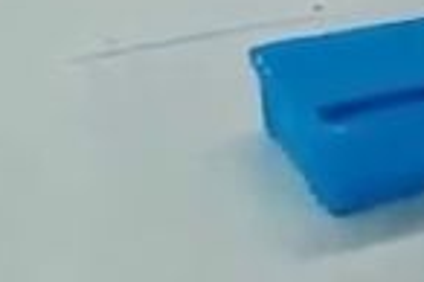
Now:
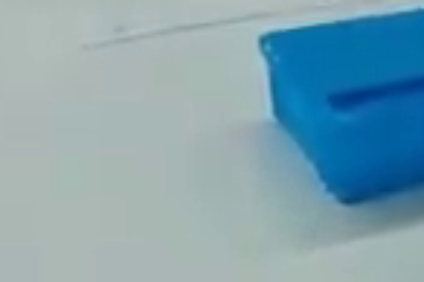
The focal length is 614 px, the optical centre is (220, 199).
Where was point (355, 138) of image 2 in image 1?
[347, 150]
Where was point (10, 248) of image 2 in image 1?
[6, 261]
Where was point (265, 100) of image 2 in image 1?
[257, 112]
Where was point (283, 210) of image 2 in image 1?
[278, 221]
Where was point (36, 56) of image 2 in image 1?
[30, 68]
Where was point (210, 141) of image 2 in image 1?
[205, 152]
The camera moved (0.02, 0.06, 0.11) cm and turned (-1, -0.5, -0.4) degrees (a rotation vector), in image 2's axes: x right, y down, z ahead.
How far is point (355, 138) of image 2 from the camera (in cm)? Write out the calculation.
In image 1: (347, 150)
Lens distortion: small
Without the rotation = (347, 150) rotated by (1, 0.5, 0.4) degrees = (353, 140)
Disparity in x = 353 − 355 = -2 px, too small to triangulate
Depth by eye ≈ 28.1 cm
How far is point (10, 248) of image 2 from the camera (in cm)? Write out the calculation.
In image 1: (6, 261)
Lens distortion: too large to triangulate
Depth by eye ≈ 31.3 cm
